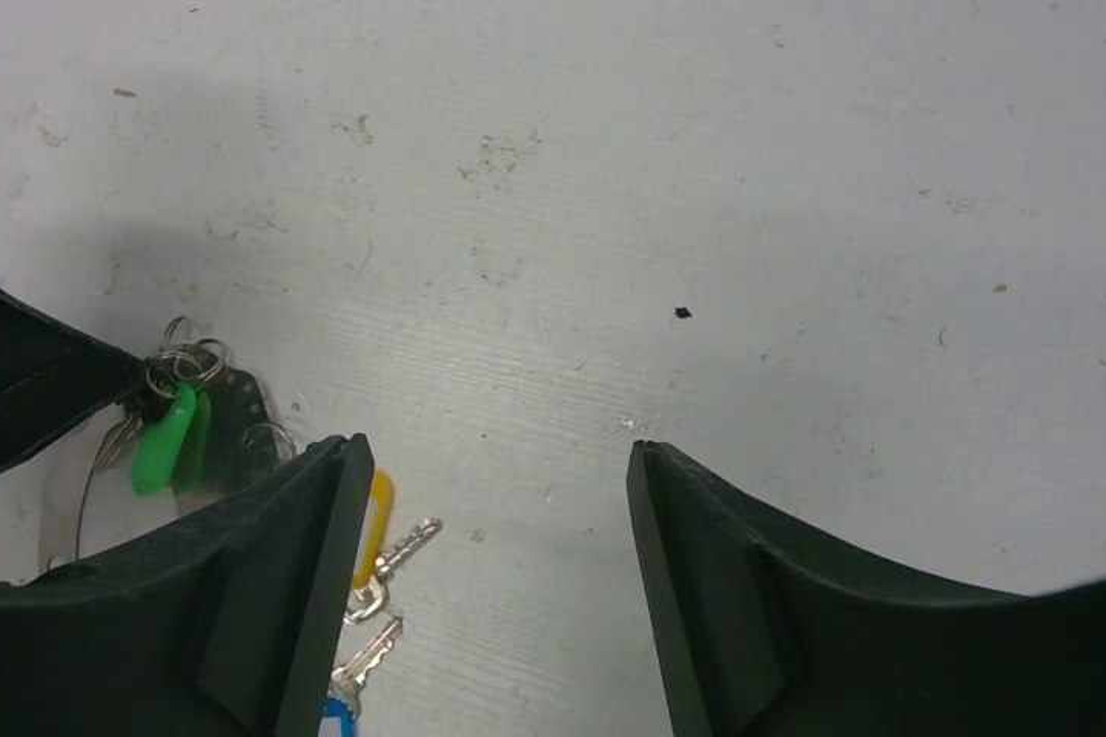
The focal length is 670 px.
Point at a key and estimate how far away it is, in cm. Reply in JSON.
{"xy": [370, 594], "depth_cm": 26.2}
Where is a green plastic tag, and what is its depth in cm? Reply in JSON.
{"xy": [166, 433], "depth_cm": 27.8}
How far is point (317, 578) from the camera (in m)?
0.113
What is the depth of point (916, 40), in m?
0.273
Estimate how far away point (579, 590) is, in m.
0.252
